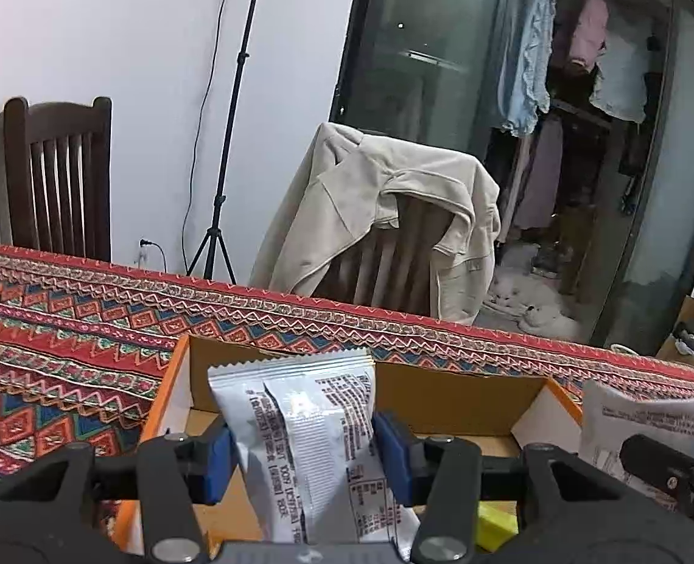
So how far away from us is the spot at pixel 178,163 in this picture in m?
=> 1.50 metres
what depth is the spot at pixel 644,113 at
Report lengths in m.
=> 2.51 metres
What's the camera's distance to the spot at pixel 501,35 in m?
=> 1.74 metres
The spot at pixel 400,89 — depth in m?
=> 1.87 metres
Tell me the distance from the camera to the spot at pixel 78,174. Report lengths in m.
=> 0.86 metres
